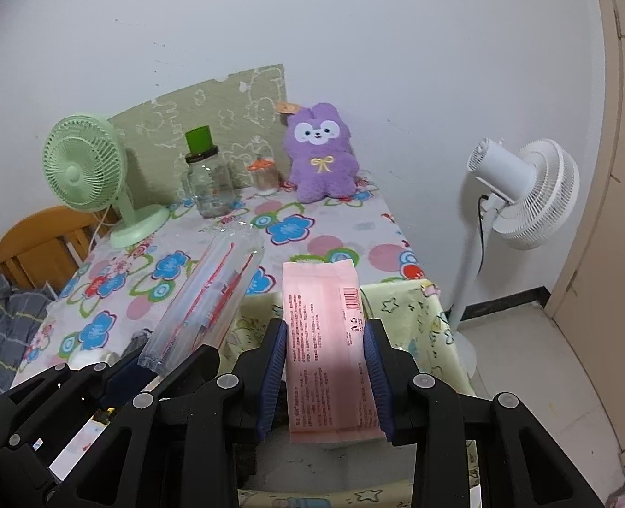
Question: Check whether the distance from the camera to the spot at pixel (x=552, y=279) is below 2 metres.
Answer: yes

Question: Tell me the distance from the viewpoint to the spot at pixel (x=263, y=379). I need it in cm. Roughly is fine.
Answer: 8 centimetres or so.

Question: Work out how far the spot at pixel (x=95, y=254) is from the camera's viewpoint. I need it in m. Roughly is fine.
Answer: About 0.55 metres.

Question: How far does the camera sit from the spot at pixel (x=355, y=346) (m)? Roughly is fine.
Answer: I'd estimate 0.12 metres.

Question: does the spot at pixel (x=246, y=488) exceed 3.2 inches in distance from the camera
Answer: yes

